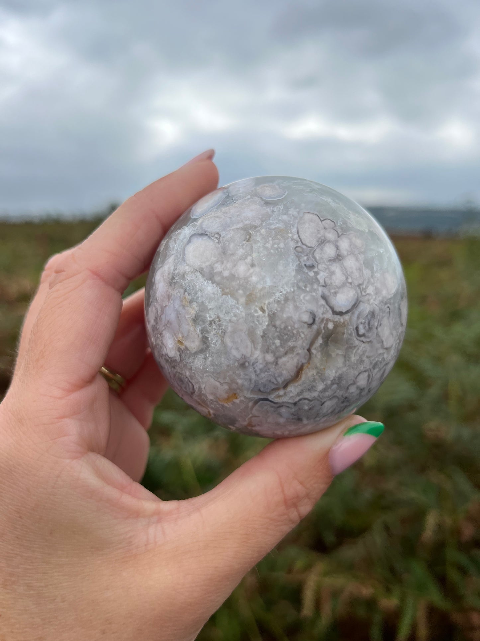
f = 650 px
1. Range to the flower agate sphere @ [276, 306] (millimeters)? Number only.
162
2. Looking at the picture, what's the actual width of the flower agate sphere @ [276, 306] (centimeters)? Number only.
6.8
